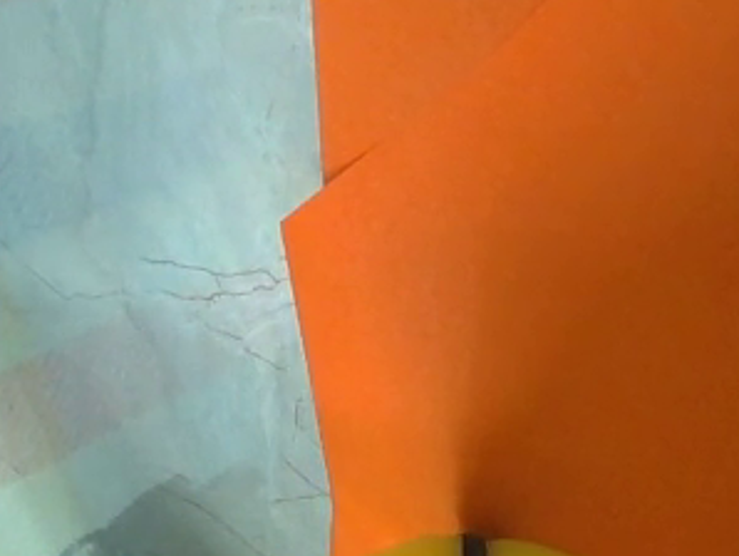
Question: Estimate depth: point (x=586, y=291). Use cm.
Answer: 7.1 cm

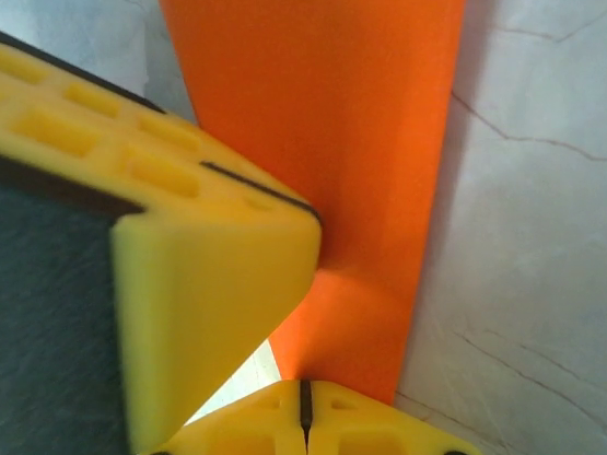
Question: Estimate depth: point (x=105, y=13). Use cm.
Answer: 9.5 cm

